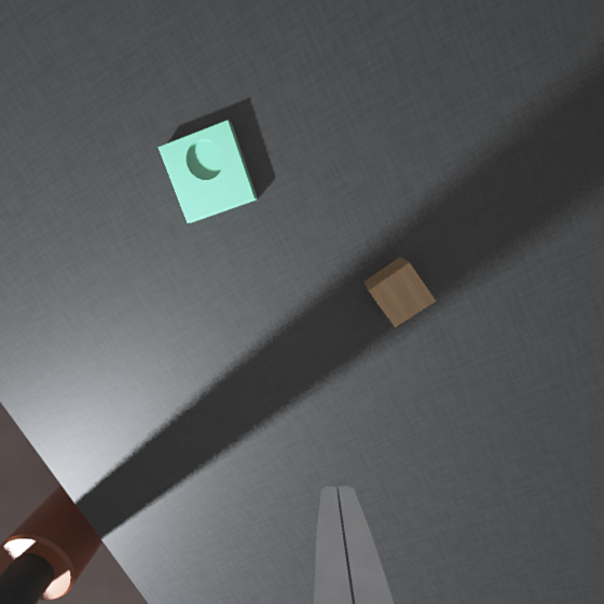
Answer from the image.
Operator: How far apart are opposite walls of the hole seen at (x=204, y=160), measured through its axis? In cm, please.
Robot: 3.0
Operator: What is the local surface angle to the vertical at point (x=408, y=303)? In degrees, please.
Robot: 90
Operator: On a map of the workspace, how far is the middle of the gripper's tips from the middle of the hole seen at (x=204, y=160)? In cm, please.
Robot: 17.4
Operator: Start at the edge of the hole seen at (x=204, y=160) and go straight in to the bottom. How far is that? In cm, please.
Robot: 0.5
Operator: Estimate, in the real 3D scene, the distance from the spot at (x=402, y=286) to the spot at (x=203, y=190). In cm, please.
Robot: 17.5
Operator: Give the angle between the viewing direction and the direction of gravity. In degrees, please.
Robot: 15
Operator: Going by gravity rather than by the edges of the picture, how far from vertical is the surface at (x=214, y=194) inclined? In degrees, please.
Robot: 90
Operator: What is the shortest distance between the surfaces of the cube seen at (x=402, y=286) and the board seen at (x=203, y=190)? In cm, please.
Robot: 11.3
